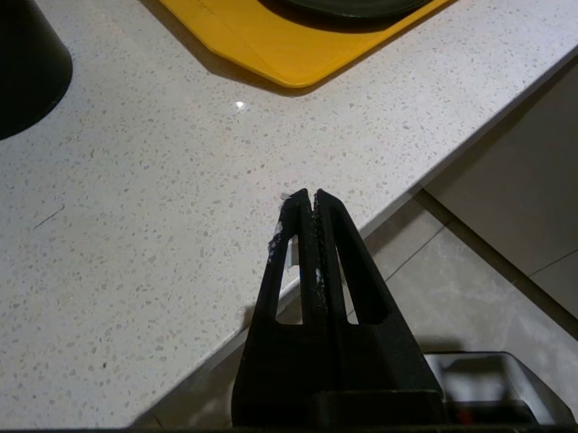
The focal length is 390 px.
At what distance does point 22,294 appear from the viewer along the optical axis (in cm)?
24.6

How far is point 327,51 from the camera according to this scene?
1.136ft

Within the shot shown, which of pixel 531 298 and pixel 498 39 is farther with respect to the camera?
pixel 531 298

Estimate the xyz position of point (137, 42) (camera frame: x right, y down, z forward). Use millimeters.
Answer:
(-137, -157, 351)

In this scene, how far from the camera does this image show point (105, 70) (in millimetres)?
336

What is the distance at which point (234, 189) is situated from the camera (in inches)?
11.24

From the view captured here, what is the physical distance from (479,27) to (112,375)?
412 millimetres

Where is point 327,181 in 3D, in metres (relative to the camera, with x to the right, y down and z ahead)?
(0.027, -0.025, 0.290)

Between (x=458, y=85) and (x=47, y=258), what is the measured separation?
1.126 ft

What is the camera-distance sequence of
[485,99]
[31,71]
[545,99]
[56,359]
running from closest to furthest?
[56,359] → [31,71] → [485,99] → [545,99]

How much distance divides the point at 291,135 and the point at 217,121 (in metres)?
0.061

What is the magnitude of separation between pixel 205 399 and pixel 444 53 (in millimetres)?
918

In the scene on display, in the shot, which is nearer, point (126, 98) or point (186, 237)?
point (186, 237)

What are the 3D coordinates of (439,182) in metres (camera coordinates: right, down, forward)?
(0.406, -0.093, 1.085)

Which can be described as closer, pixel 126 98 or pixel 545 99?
pixel 126 98

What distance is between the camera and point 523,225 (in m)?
0.943

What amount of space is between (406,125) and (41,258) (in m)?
0.283

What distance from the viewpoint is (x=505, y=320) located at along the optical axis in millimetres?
1084

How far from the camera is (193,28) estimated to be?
318mm

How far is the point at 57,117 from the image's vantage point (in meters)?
0.313

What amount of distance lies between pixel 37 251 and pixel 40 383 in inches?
3.41

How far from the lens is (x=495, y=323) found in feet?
3.544

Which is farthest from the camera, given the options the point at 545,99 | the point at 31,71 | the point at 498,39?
the point at 545,99
